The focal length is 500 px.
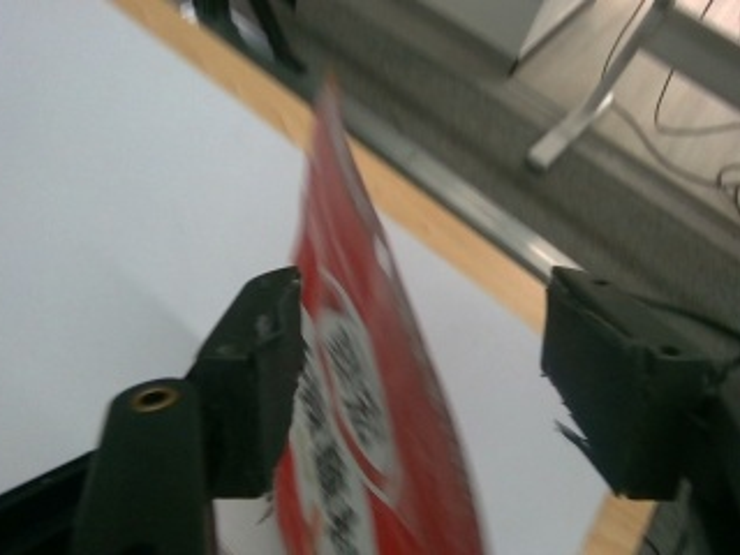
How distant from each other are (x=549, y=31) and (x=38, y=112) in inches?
67.98

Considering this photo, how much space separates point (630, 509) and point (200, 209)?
1.276 feet

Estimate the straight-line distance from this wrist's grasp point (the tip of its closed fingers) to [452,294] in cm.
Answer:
30.0

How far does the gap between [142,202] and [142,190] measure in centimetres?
1.2

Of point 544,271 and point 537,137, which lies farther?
point 537,137

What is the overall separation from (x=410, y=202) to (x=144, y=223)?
0.225 metres

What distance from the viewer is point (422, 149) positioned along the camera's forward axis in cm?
141.0

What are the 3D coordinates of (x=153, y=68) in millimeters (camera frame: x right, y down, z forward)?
(-200, -194, 468)

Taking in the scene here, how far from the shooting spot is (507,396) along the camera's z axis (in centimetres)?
37.2

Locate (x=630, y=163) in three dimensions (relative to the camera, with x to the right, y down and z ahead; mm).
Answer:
(812, -357, 1543)

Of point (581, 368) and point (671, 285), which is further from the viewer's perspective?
point (671, 285)

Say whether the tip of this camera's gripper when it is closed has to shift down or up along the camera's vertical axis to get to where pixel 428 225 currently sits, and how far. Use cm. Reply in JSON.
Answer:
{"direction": "up", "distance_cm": 5.3}

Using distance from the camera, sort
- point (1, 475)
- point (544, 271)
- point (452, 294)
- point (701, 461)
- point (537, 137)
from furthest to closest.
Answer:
point (537, 137)
point (544, 271)
point (452, 294)
point (1, 475)
point (701, 461)

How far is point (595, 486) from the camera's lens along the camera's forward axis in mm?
350

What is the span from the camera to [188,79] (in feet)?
1.539

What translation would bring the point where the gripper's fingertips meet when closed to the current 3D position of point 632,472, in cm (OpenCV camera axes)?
(2.8, 2.3, -3.9)

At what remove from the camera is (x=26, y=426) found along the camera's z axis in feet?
0.985

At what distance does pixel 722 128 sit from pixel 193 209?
6.493ft

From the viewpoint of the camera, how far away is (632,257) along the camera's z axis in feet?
4.429

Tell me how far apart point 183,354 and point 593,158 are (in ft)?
4.899

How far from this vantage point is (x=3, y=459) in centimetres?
28.9

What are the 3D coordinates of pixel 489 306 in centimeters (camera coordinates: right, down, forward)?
(9.8, 2.4, 40.9)

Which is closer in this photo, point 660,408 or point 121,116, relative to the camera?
point 660,408

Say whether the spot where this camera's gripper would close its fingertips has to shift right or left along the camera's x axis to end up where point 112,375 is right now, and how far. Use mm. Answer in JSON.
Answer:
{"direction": "left", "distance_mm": 176}

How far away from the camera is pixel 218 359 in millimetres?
70

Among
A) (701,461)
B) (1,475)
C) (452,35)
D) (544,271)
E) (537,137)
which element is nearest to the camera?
(701,461)

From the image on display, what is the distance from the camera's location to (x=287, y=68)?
1.481m
